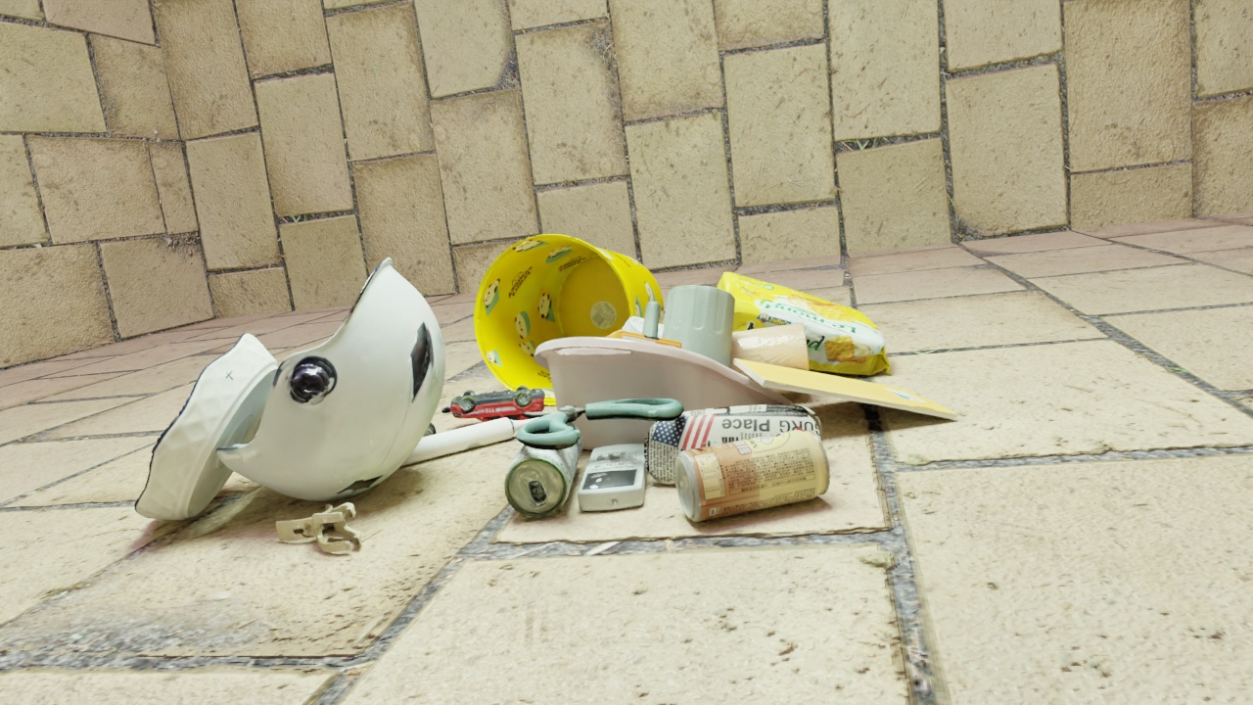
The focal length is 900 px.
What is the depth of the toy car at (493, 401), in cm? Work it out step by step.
Edge pixels: (442, 408), (544, 403)
True span ≈ 13.0 cm
Span in pixels = √((544 - 442)² + (408 - 403)²) = 102 px
Distance = focal length · true span / span in pixels = 900 · 13.0 / 102 = 114.7 cm
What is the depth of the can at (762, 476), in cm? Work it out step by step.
Edge pixels: (677, 489), (827, 460)
True span ≈ 12.6 cm
Span in pixels = √((827 - 677)² + (489 - 460)²) = 153 px
Distance = focal length · true span / span in pixels = 900 · 12.6 / 153 = 74.1 cm
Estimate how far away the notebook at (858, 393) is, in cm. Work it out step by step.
Edge pixels: (745, 374), (952, 411)
True span ≈ 22.7 cm
Span in pixels = √((952 - 745)² + (411 - 374)²) = 210 px
Distance = focal length · true span / span in pixels = 900 · 22.7 / 210 = 97.3 cm
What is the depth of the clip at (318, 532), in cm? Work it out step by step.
Edge pixels: (277, 533), (356, 513)
True span ≈ 7.2 cm
Span in pixels = √((356 - 277)² + (533 - 513)²) = 81 px
Distance = focal length · true span / span in pixels = 900 · 7.2 / 81 = 80.0 cm
